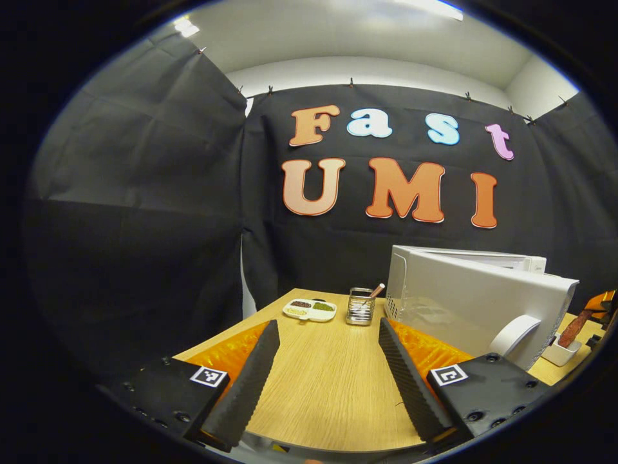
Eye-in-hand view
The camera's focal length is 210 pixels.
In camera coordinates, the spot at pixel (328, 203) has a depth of 921 millimetres.
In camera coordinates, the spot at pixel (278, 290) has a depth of 1090 millimetres.
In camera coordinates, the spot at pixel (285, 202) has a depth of 1007 millimetres.
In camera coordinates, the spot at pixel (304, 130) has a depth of 997 millimetres.
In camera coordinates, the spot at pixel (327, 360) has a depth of 311 millimetres.
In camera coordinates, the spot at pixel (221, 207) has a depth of 934 millimetres.
